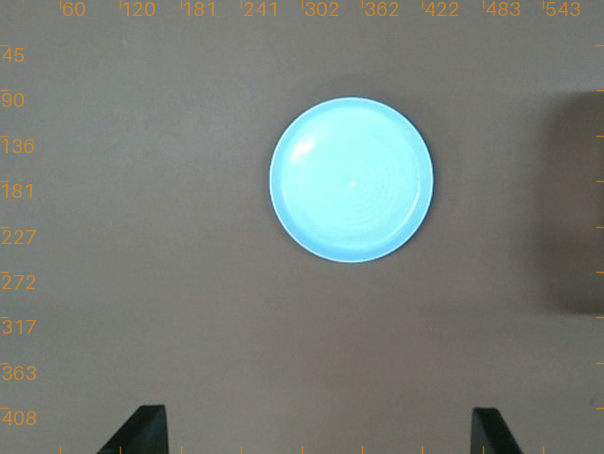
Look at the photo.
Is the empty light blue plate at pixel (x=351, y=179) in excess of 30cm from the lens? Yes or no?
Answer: yes
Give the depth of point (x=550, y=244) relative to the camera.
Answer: ~57.8cm
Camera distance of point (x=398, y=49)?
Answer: ~58.1cm
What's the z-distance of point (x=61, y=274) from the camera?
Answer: ~66.4cm
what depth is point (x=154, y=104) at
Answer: ~62.6cm
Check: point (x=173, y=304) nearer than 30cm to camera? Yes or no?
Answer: no
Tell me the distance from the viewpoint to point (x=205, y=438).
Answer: ~66.2cm
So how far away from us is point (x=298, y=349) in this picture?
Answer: ~63.3cm
